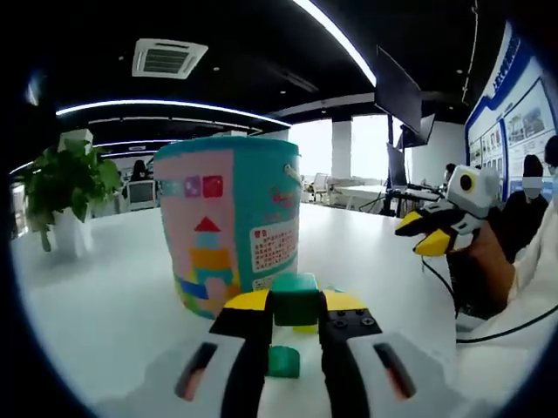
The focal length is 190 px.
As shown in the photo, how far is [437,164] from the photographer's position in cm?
320.6

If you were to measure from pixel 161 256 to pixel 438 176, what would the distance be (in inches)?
190.46

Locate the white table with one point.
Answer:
(113, 296)

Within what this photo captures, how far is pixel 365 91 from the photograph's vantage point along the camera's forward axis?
10.604 feet

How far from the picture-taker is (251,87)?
328.0 centimetres

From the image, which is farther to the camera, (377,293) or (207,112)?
(207,112)

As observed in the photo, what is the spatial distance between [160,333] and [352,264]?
0.34m

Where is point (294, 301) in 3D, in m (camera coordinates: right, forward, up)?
(0.002, 0.109, -0.058)

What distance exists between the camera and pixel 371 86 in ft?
9.73

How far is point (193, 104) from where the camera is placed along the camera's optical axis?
321.0 cm

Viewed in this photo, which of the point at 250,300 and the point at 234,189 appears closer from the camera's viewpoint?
the point at 250,300

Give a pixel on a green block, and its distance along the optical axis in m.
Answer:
(296,299), 0.109 m

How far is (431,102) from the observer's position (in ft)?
8.68

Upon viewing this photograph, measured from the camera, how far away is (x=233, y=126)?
565.8 cm

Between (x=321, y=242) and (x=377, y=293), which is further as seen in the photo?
(x=321, y=242)

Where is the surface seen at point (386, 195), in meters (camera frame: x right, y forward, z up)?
(0.523, 0.908, 0.091)

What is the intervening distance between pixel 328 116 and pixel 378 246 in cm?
539.5

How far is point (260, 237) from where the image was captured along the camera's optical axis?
6.96 inches

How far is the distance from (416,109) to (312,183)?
12.808 feet
